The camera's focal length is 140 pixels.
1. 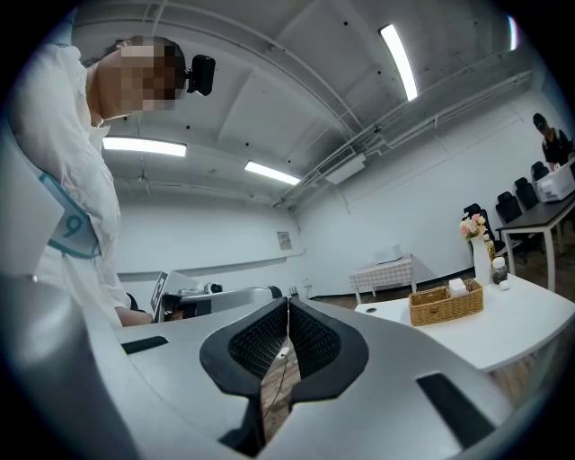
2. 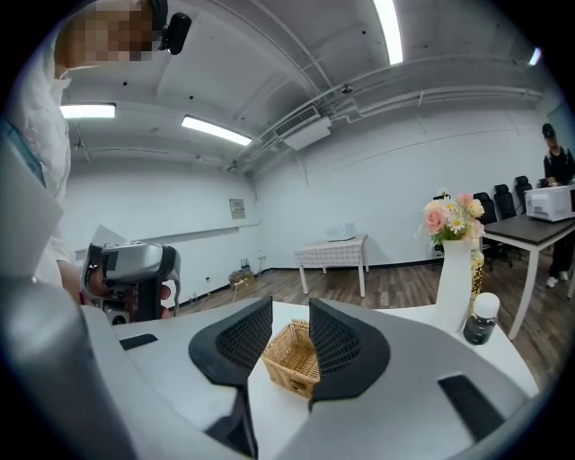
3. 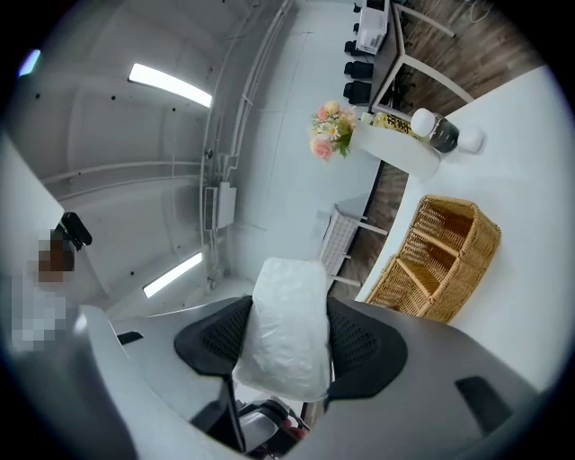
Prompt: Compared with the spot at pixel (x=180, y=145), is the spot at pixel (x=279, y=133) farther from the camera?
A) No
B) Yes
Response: B

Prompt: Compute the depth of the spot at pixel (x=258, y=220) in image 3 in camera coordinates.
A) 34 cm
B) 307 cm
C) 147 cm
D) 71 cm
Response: B

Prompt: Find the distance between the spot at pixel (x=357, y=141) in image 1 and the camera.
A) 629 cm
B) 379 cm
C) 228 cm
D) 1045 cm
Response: C

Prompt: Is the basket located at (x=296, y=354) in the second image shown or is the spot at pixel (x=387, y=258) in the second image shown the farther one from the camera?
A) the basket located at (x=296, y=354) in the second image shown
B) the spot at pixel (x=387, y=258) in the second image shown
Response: B

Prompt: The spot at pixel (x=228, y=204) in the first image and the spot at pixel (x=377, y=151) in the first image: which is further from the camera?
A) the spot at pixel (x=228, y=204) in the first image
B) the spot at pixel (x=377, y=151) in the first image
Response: A

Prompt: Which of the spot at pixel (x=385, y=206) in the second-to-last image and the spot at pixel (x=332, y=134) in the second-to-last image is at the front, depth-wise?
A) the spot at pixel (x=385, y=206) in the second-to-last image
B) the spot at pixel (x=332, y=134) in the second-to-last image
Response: A

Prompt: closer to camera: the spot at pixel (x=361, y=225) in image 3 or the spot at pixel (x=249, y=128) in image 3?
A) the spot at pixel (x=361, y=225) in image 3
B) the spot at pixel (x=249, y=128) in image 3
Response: A

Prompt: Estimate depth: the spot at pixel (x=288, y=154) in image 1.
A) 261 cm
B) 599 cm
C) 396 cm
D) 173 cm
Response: A

